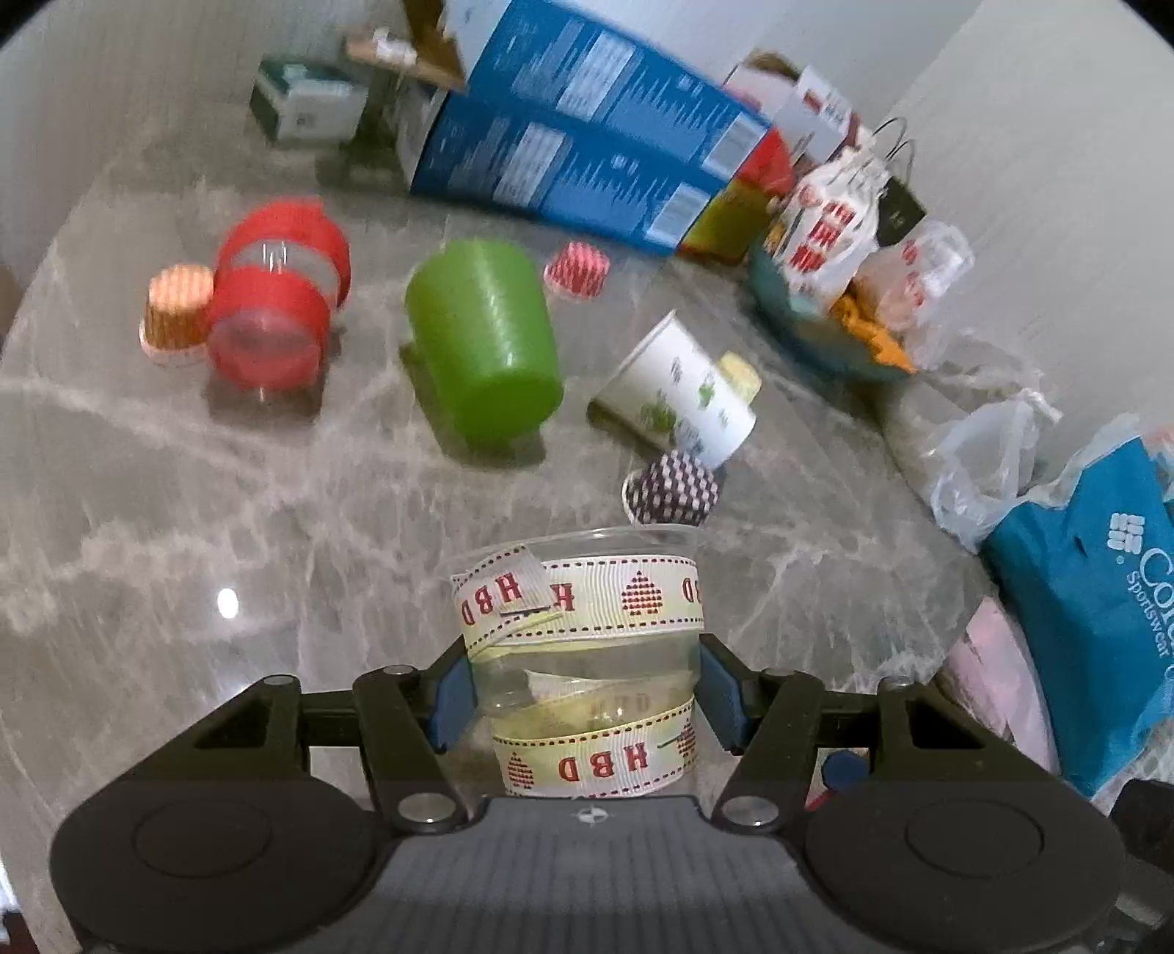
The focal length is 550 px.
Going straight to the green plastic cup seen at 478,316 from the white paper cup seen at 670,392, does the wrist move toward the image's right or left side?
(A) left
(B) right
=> A
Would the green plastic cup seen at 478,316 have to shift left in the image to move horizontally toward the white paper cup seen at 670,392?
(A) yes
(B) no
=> B
